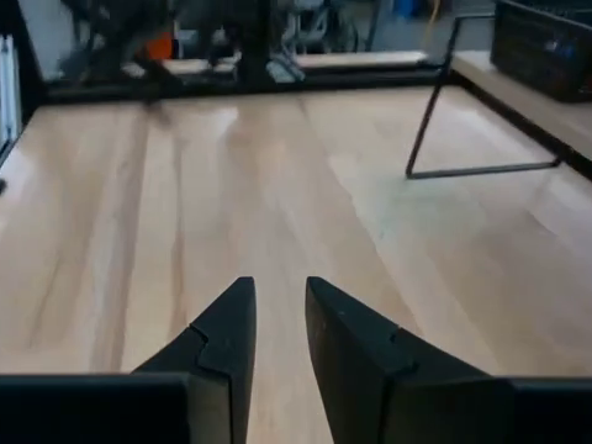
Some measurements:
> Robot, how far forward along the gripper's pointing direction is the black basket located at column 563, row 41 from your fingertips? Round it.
8in.
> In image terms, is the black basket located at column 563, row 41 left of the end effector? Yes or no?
No.
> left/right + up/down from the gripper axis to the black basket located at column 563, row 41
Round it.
Right: 8in, then up: 3in.
